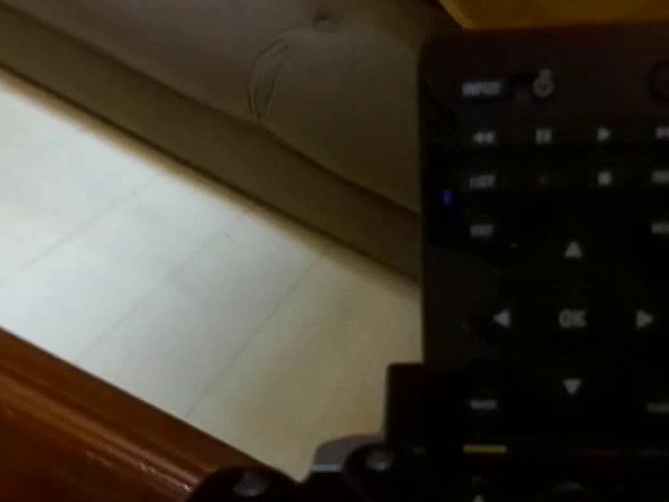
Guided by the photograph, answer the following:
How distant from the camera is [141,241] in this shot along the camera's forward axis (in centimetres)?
68.4

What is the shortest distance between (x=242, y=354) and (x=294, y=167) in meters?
0.197

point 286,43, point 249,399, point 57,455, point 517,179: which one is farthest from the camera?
point 286,43

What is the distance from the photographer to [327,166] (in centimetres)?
71.8

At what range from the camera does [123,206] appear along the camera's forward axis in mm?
714

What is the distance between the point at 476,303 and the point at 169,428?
1.065 feet

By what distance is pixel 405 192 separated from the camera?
701 millimetres

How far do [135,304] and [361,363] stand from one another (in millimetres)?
179

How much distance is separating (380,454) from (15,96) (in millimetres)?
748

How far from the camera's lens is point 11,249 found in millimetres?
629

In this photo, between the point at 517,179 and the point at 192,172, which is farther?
the point at 192,172

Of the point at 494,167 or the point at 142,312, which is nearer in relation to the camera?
the point at 494,167

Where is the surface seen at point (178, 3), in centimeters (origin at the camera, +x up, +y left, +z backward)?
(20.0, 12.5, -70.3)

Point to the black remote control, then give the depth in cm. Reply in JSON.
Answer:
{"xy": [574, 273], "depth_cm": 14.0}

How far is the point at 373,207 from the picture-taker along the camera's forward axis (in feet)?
2.400

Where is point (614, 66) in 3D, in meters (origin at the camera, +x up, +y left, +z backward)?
(0.030, -0.046, -0.135)

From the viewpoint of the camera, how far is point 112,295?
0.625 meters

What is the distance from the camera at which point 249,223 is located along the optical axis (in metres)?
0.755
